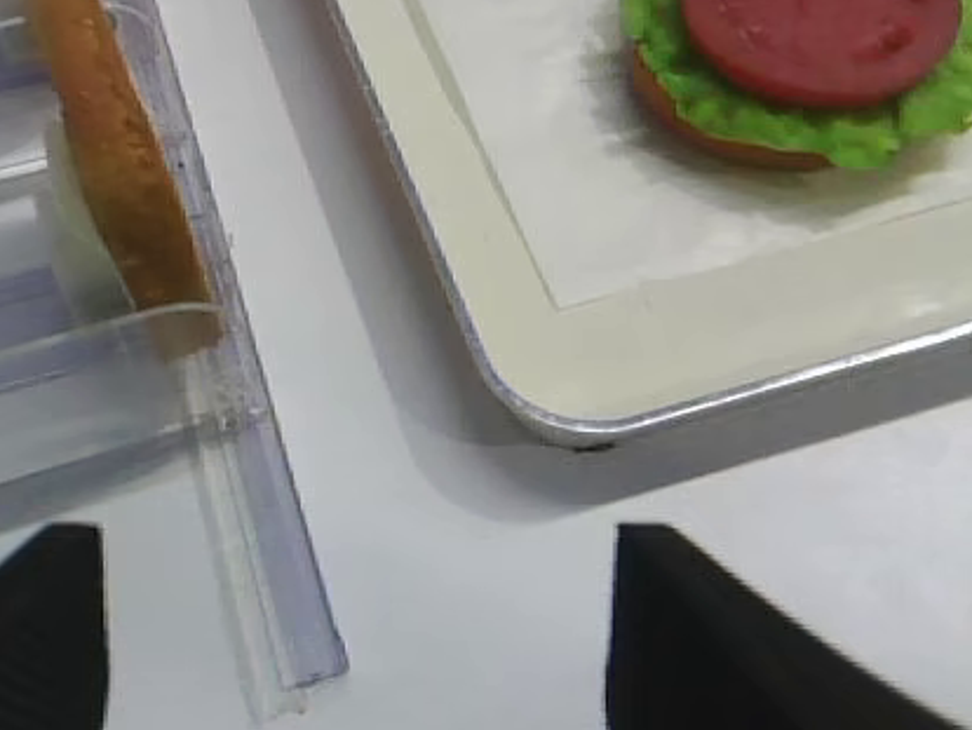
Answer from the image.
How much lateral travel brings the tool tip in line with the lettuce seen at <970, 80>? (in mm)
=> right 181 millimeters
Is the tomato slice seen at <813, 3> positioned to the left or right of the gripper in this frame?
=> right
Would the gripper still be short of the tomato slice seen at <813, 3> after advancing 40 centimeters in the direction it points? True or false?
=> false
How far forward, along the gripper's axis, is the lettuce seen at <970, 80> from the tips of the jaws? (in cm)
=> approx. 23.8 centimeters
